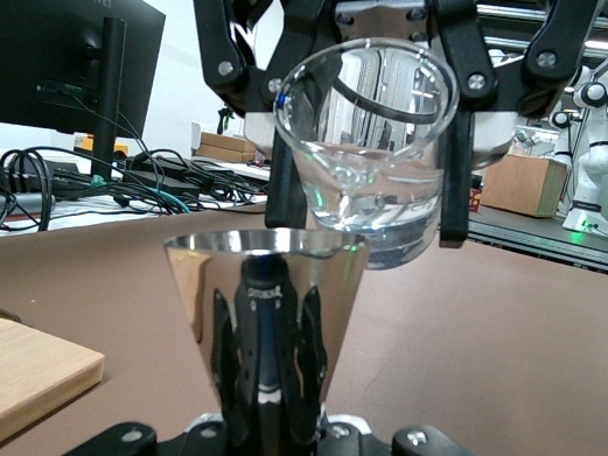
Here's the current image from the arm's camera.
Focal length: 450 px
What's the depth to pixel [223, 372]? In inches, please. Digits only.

3.7

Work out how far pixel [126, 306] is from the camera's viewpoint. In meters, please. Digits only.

0.401

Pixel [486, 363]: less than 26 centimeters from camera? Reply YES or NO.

NO.

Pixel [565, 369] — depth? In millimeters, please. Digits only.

438

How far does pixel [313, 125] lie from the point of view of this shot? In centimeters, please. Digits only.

14.5

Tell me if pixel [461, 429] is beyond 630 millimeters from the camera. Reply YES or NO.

NO.

